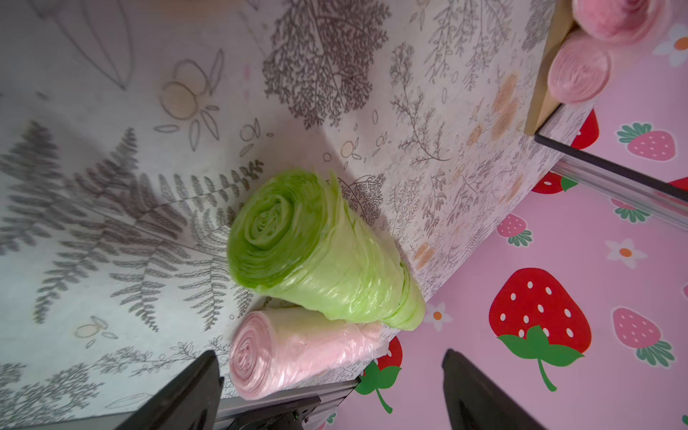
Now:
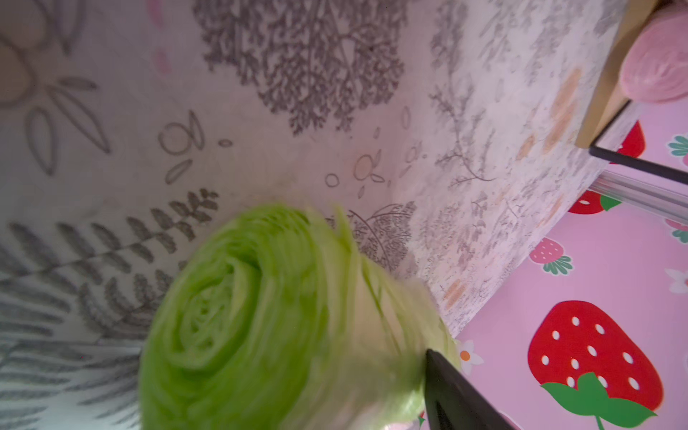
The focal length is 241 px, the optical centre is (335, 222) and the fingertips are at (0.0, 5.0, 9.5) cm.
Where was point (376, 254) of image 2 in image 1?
[357, 211]
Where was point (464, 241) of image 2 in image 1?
[428, 209]
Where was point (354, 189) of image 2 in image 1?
[341, 163]
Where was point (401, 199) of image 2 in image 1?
[374, 172]
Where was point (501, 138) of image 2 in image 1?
[450, 128]
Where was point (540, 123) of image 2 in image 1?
[484, 116]
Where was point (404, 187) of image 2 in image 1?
[376, 164]
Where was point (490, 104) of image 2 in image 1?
[438, 104]
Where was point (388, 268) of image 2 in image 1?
[366, 222]
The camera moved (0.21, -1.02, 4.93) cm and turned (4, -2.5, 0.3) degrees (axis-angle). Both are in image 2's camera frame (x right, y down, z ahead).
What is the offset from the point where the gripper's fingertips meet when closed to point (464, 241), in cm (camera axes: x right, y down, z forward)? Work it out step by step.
Match in image 1: (428, 209)
Lens distortion: small
Without the rotation = (428, 209) rotated by (-4, 2.5, -0.3) degrees = (440, 225)
Shift in x = 440 − 464 = -24 px
Pixels from centre = 440 − 335 = 105 px
Depth = (focal length × move right − pixels from centre × move ahead) ÷ shift = (241 × 0.21 − 105 × 4.93) ÷ (-24) = (50.61 − 517.65) ÷ (-24) = -467.04 ÷ (-24) = 19.5 cm
Right of the camera ≈ 10.5 cm
Down from the camera ≈ 1.4 cm
From the fingertips = (right, down, depth) − fingertips = (10.5, 1.4, 19.5) − (0.0, 5.0, 9.5) = (10.5, -3.6, 10.0) cm
If I closed now, would that point be between the fingertips? no
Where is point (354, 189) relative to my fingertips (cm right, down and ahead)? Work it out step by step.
Match in image 1: (341, 163)
Lens distortion: small
Without the rotation = (341, 163) rotated by (-4, 2.5, -0.3) degrees = (351, 180)
Shift in y = 180 − 189 = -9 px, too small to triangulate
Depth ≈ 8.8 cm
Right of the camera = (x − centre x) × depth ÷ focal length = (354 − 335) × 8.8 ÷ 241 = 0.7 cm
Down from the camera = (y − centre y) × depth ÷ focal length = (189 − 222) × 8.8 ÷ 241 = -1.2 cm
From the fingertips = (right, down, depth) − fingertips = (0.7, -1.2, 8.8) − (0.0, 5.0, 9.5) = (0.7, -6.2, -0.7) cm
If I closed now, would that point be between the fingertips? no
